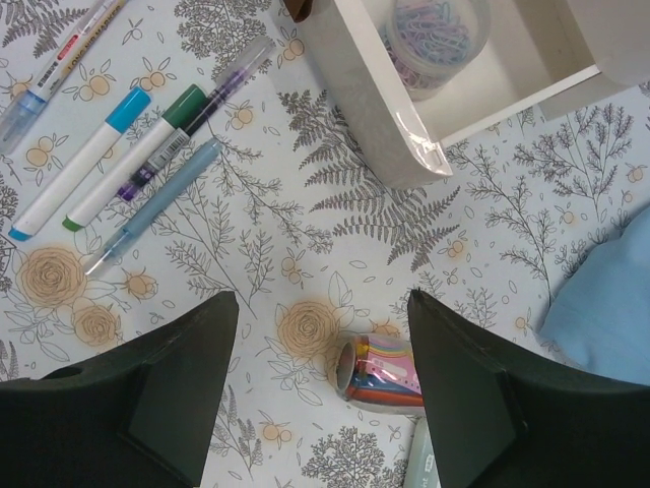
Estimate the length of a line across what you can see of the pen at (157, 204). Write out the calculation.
Physical span ≈ 12.1 cm
Opposite edges: (88, 275), (218, 142)
Apparent span = √((218 − 88)² + (275 − 142)²) = 186 px
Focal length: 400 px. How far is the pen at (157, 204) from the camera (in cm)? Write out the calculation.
Depth = focal length × physical span ÷ apparent span = 400 × 12.1 ÷ 186 = 26.0 cm
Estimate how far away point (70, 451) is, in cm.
5.8
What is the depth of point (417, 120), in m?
0.21
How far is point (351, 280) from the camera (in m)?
0.28
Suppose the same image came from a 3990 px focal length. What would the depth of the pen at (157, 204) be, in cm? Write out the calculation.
Depth = focal length × physical span ÷ apparent span = 3990 × 12.1 ÷ 186 = 259.6 cm
